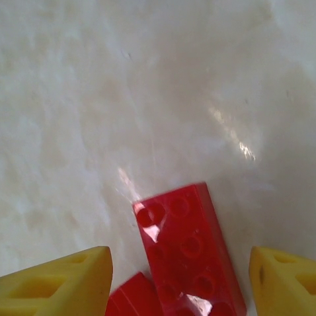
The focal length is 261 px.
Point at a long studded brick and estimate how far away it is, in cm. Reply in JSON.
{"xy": [189, 254], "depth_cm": 10.6}
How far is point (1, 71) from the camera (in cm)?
17.6
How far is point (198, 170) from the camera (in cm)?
12.8
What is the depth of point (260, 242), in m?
0.12
